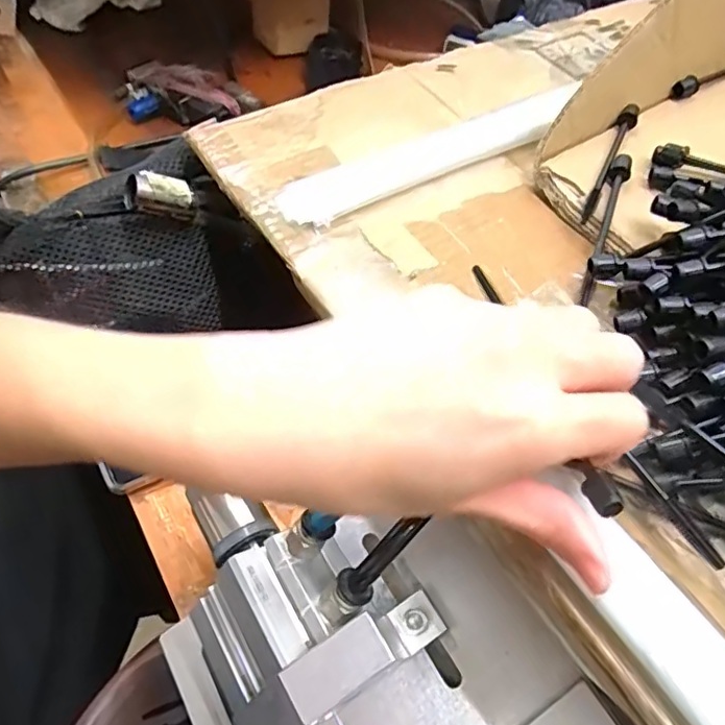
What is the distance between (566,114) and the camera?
32.1cm

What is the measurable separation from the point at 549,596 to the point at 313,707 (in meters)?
0.09

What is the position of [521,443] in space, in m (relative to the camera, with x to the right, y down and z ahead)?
(0.042, 0.021, 0.153)

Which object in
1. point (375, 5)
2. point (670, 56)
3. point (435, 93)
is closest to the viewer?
point (670, 56)

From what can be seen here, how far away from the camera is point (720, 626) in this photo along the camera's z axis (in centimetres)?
18.7

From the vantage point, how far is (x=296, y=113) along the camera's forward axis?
37.0cm

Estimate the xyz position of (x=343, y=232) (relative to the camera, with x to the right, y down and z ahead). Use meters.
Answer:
(-0.009, -0.067, 0.303)

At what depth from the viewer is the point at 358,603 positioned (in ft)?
0.71

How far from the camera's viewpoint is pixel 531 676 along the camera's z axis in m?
0.25

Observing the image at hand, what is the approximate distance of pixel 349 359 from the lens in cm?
17.1

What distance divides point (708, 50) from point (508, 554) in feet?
1.09

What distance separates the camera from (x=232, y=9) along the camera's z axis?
2.262 ft

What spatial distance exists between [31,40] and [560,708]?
74.8 centimetres

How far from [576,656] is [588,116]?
27.8 cm

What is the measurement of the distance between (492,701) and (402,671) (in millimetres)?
41

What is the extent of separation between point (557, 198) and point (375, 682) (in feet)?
0.85

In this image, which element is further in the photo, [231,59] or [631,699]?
[231,59]

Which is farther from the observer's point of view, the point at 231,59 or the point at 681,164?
the point at 231,59

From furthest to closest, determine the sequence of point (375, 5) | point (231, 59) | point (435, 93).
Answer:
point (375, 5) > point (231, 59) > point (435, 93)

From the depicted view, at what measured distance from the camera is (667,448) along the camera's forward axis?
214 mm

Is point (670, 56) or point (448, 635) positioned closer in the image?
point (448, 635)

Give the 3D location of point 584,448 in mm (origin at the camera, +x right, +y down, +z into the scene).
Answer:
(62, 24, 160)

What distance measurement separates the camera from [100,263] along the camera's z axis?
1.146ft
